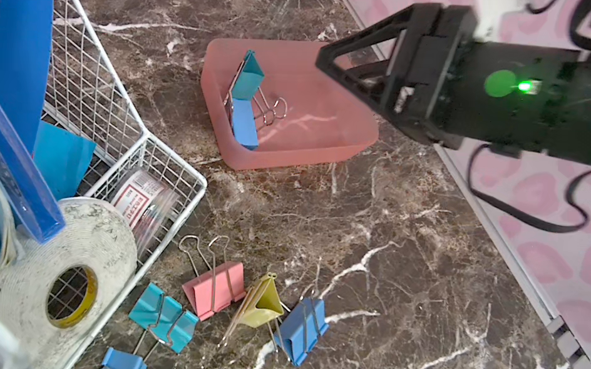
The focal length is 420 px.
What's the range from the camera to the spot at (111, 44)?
Around 17 inches.

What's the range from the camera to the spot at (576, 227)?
Around 24 inches.

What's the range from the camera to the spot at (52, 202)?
Around 8 inches.

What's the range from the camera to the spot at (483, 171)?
Around 27 inches.

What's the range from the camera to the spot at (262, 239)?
Around 16 inches.

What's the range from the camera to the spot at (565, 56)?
Around 11 inches.

